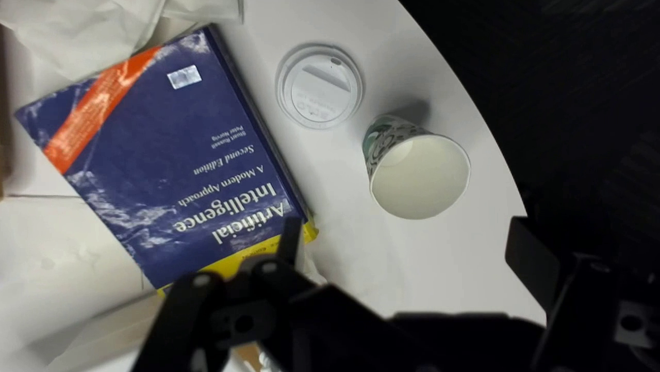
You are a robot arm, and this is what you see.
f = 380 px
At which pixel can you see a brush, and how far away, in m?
The camera can't see the brush from here.
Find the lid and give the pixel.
(319, 86)
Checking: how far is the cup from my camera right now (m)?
0.356 meters.
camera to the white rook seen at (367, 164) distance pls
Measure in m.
The camera can't see the white rook from here.
